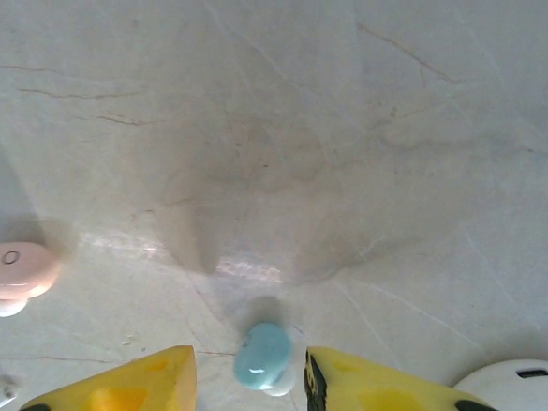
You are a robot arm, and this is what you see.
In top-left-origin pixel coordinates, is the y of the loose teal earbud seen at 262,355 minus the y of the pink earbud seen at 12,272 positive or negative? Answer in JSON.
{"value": "positive"}
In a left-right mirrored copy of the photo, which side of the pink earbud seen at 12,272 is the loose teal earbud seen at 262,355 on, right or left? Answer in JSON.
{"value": "left"}
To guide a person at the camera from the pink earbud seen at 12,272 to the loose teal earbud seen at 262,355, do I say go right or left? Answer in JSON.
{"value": "right"}
